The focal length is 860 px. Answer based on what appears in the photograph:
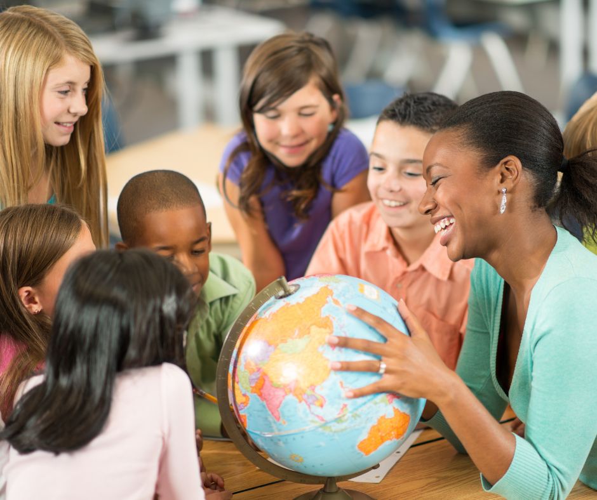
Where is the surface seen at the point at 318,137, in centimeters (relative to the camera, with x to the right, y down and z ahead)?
(7, -41, 311)

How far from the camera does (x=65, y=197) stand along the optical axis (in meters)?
2.66

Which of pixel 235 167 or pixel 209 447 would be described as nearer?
pixel 209 447

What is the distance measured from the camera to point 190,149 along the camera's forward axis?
4836 mm

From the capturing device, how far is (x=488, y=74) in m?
9.43

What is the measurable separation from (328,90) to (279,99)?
0.81 feet

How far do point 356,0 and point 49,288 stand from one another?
849 centimetres

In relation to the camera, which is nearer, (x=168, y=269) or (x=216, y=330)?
(x=168, y=269)

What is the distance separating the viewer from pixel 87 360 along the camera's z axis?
1542mm

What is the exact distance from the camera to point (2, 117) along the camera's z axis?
8.04 ft

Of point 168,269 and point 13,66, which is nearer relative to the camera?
point 168,269

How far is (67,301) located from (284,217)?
1746mm

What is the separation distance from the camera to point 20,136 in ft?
8.10

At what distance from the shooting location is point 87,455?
61.1 inches

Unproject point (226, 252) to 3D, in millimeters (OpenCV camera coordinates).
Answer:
(-305, 9, 3623)

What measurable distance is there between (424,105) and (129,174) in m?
2.07

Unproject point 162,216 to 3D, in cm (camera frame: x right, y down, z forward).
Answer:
(-35, -9, 224)

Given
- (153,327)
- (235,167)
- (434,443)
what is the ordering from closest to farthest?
1. (153,327)
2. (434,443)
3. (235,167)

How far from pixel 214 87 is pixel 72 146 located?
6.78m

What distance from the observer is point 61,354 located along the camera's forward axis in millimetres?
1557

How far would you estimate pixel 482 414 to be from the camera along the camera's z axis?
5.61ft

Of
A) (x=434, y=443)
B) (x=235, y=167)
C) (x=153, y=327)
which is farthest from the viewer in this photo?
(x=235, y=167)

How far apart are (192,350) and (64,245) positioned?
60 centimetres
